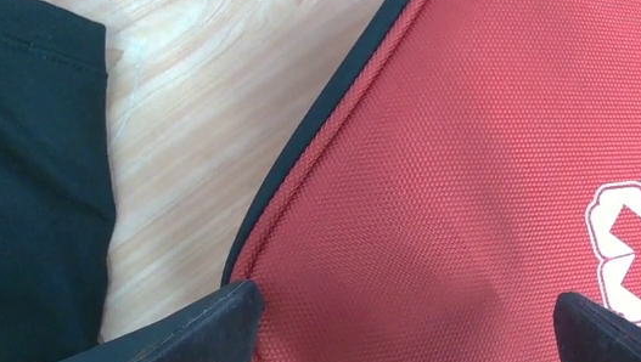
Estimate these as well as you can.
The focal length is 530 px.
Okay, the point at [333, 210] versus the point at [331, 3]: which one's closer to the camera?
(A) the point at [331, 3]
(B) the point at [333, 210]
Answer: (B) the point at [333, 210]
If I'm looking through this camera, how far away is the point at [488, 266]?
(A) 160 mm
(B) 307 mm
Answer: (A) 160 mm
The point at [303, 281]: less than 90 mm from camera?
(A) Yes
(B) No
Answer: (B) No
What is the distance between the camera and the point at [478, 162]?
(A) 166 mm
(B) 106 mm
(C) 68 mm
Answer: (A) 166 mm
